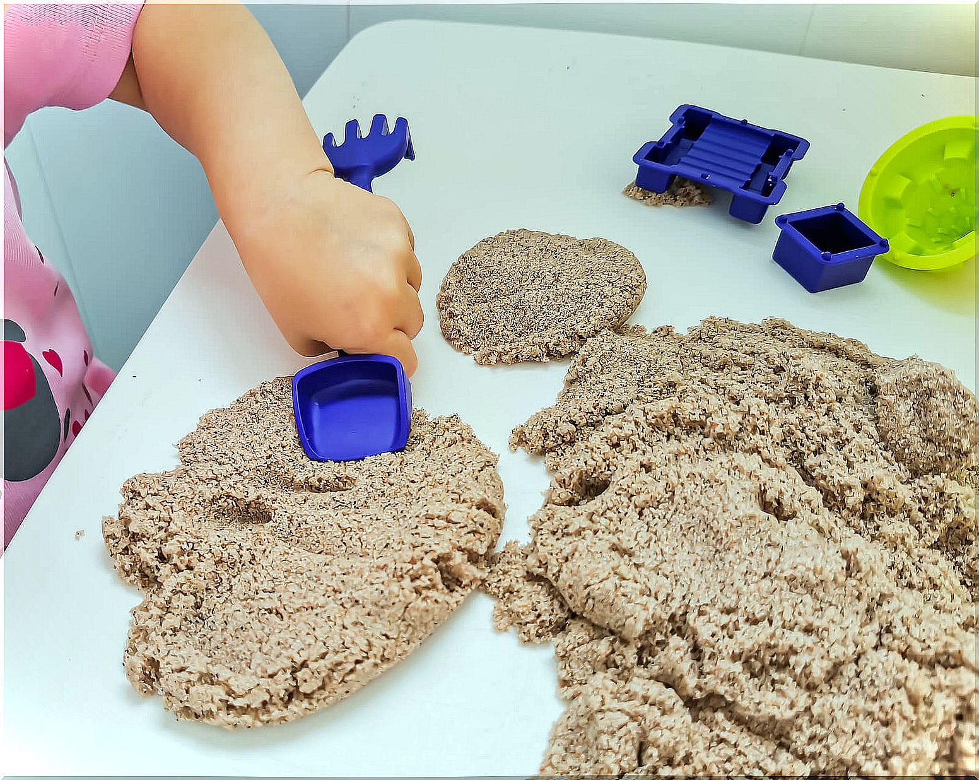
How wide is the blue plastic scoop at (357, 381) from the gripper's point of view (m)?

roughly 0.032 m

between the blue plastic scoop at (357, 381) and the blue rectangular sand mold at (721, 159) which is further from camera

the blue rectangular sand mold

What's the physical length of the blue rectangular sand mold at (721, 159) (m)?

roughly 0.065 m

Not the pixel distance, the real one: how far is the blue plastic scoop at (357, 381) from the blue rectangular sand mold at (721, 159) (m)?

roughly 0.186 m

